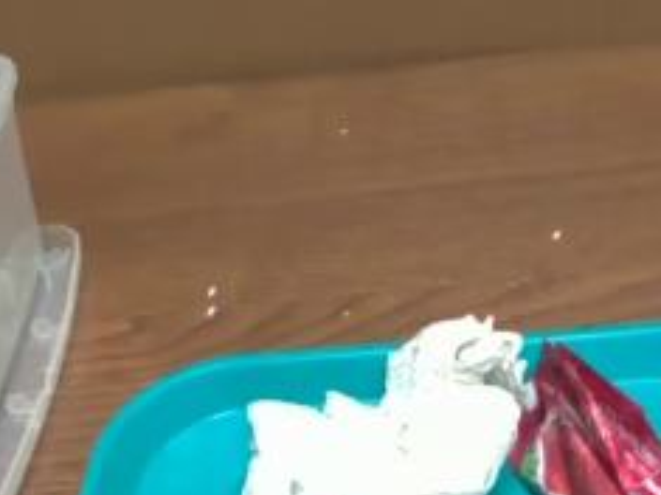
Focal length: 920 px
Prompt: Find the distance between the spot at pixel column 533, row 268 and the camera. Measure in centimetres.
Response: 40.6

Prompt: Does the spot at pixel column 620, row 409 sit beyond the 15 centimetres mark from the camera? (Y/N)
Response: Y

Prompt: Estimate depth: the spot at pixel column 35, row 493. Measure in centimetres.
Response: 32.5

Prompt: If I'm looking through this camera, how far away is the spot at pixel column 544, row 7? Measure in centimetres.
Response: 58.9

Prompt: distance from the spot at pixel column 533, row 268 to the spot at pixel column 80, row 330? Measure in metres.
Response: 0.200

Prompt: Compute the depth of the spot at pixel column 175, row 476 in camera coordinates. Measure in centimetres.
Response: 32.0

